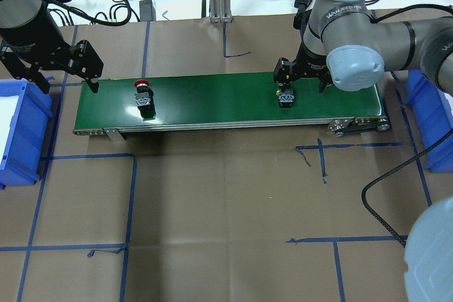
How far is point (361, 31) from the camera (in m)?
0.496
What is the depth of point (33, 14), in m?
0.439
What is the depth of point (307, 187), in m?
0.831
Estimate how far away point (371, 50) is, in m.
0.484
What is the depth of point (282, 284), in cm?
74.1
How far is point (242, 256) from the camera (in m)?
0.772
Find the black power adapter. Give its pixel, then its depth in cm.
(147, 12), 120.9 cm
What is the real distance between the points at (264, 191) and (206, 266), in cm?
22.8
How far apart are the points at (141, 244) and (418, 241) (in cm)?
65.4
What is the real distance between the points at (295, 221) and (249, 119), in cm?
27.3
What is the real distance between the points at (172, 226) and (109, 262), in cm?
16.7
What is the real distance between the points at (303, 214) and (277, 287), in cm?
18.0
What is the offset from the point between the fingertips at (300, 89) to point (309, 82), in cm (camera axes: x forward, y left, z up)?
5.8, -3.8, 2.8
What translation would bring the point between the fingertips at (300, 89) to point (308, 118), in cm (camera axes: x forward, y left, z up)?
2.4, -2.5, -6.9
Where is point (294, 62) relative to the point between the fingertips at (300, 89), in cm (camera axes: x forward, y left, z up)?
-9.0, 3.6, 4.0
